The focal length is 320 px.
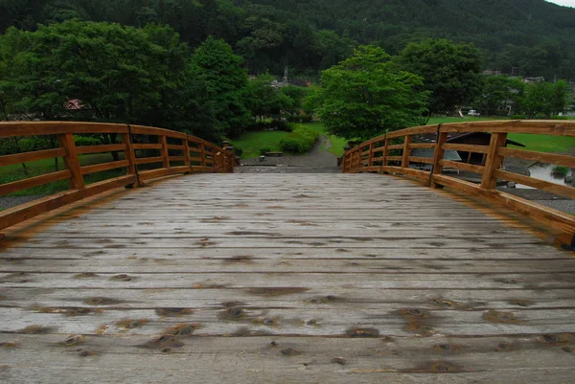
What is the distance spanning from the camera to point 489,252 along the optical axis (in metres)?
2.38

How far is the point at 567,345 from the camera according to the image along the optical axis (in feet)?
4.73

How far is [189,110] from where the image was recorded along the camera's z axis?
2344 centimetres

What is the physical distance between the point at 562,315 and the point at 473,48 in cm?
3325

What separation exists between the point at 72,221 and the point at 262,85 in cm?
4487

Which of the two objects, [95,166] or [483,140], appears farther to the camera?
[483,140]

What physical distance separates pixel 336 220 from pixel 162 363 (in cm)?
212

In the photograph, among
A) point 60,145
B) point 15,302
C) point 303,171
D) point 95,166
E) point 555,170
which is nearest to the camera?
point 15,302

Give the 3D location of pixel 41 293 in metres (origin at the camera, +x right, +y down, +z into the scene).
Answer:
(-1.44, 0.59, 1.84)

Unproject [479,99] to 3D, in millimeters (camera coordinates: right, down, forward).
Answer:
(40065, -19383, 65812)

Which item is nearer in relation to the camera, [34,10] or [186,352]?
[186,352]

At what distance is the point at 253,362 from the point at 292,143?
3160 cm

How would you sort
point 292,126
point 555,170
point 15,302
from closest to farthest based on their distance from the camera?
point 15,302 → point 555,170 → point 292,126

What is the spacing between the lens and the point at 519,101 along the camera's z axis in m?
62.4

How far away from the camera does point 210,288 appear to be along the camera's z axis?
1.88m

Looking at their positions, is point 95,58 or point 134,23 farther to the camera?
point 134,23

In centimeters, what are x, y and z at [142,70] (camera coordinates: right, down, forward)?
(-880, -737, 1912)

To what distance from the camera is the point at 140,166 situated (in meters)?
23.2

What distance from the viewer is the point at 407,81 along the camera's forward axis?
18203mm

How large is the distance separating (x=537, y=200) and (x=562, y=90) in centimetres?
5549

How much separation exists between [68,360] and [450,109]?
3400cm

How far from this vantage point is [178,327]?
5.06ft

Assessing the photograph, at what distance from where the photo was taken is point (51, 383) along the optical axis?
1.26 meters
